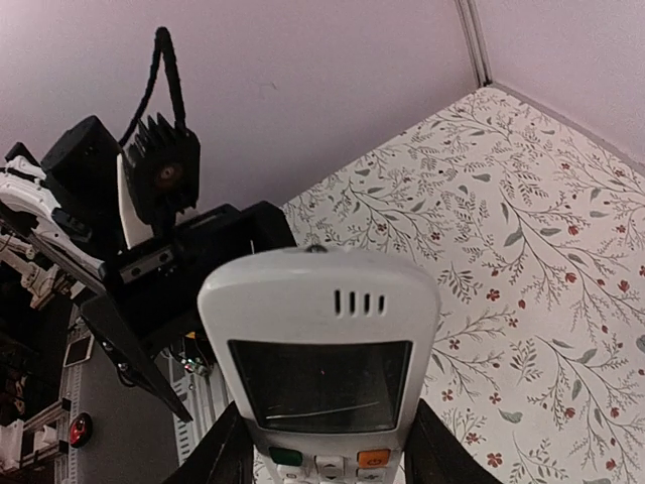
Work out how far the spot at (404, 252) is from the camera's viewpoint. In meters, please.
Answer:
0.490m
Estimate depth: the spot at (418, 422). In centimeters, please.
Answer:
7.7cm
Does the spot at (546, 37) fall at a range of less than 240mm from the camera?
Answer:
no
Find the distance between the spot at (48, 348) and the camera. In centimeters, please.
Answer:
231.5cm
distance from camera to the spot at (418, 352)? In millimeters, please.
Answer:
66mm
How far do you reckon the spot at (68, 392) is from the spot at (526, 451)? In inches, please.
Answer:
37.2in
